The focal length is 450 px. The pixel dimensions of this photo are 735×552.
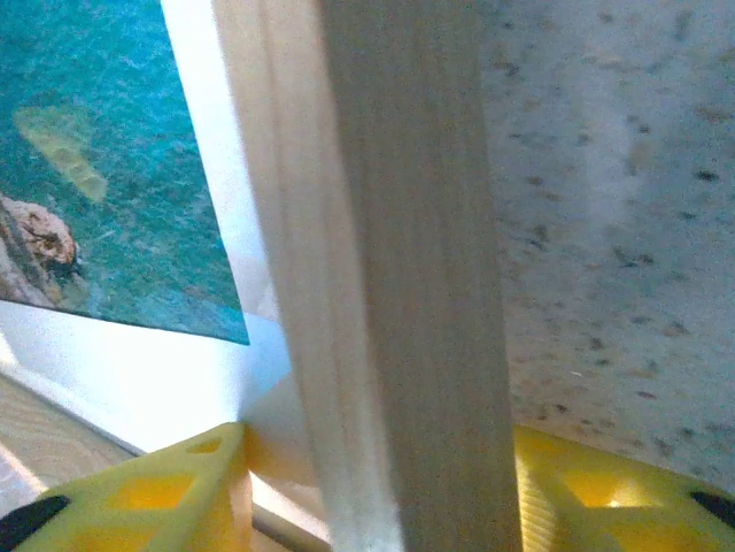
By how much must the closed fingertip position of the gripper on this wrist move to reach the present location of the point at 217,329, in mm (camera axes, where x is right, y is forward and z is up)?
(-37, 11, 23)

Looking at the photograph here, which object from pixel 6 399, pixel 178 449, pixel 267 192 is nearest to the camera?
pixel 267 192

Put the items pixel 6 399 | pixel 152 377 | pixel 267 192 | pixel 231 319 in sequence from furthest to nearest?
pixel 6 399 > pixel 152 377 > pixel 231 319 > pixel 267 192

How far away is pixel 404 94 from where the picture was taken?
51mm

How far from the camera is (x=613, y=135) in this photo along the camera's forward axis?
0.07 metres

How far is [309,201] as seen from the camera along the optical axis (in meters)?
0.05

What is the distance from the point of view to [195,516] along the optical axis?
0.206ft

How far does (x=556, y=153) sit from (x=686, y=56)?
0.02m

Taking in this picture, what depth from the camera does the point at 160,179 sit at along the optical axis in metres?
0.10

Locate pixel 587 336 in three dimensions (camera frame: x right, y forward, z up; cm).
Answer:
(3.8, 7.7, -1.0)

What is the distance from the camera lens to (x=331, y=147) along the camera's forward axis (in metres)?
0.05

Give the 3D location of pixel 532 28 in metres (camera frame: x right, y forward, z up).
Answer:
(0.025, 0.069, 0.039)

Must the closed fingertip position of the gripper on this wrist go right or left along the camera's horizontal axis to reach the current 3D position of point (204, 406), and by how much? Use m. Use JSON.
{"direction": "left", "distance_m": 0.044}

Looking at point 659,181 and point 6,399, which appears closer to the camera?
point 659,181

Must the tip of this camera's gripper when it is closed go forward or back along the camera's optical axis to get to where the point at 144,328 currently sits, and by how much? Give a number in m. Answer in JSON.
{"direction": "forward", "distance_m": 0.032}

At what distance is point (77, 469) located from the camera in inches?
7.47

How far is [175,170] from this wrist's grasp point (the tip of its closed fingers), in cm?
7.2

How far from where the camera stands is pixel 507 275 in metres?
0.08

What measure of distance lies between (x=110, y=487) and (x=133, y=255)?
0.07 metres

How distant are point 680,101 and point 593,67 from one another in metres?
0.01

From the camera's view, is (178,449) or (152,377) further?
(152,377)

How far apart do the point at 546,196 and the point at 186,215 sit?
0.07 metres

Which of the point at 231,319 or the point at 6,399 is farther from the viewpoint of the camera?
the point at 6,399

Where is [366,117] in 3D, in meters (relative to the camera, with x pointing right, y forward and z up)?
(0.000, 0.049, 0.018)

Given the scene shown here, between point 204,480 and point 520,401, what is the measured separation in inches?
2.32

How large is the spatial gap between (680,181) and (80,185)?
0.438 ft

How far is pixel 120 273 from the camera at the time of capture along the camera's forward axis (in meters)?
0.12
